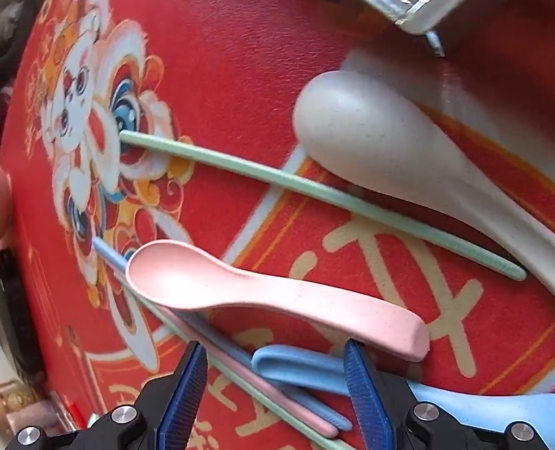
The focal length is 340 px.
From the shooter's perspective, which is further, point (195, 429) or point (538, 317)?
point (195, 429)

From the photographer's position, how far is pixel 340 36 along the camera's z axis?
0.116 m

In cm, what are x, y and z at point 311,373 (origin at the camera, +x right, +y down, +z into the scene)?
(1.4, 6.1, 12.8)

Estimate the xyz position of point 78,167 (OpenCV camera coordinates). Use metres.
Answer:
(-0.176, -0.057, 0.259)

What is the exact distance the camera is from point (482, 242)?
0.095 meters

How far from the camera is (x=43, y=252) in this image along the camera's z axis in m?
0.354

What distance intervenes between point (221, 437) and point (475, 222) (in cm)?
19.4

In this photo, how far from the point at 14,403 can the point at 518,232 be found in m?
0.822

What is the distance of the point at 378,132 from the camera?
0.095m

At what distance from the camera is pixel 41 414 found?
1.548ft

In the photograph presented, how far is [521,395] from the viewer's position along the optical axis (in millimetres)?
84

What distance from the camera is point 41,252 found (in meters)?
0.363

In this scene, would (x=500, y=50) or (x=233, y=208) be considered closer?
(x=500, y=50)

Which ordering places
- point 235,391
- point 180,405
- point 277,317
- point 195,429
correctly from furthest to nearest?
point 195,429
point 235,391
point 277,317
point 180,405

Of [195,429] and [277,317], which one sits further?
[195,429]

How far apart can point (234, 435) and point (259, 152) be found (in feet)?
0.540

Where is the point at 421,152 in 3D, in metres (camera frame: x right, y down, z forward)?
(0.042, -0.022, 0.091)

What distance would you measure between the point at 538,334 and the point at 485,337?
0.067ft

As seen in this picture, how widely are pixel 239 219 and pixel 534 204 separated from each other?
4.76 inches

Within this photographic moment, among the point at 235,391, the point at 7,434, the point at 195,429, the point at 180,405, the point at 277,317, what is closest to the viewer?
the point at 180,405

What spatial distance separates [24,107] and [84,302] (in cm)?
34.7

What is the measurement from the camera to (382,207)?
114mm

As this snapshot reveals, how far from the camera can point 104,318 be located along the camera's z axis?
10.16 inches
